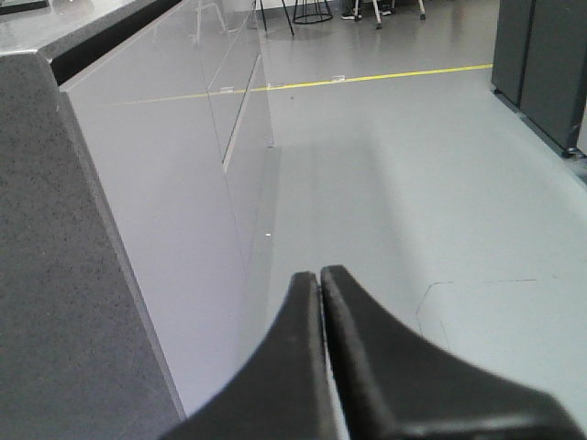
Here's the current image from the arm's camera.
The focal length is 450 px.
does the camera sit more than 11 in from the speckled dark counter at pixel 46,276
Yes.
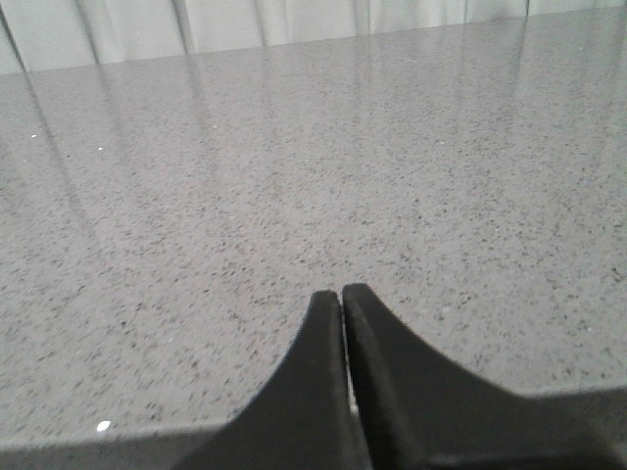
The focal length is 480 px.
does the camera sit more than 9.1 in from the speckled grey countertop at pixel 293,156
Yes.
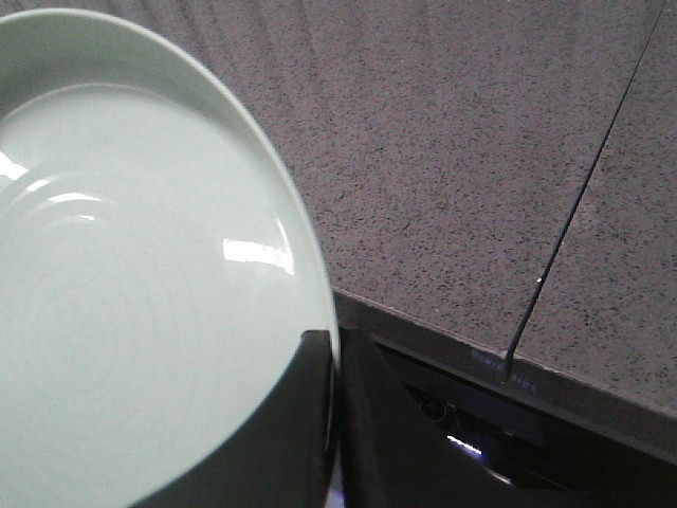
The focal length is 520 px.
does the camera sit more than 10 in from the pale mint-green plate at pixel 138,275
No.
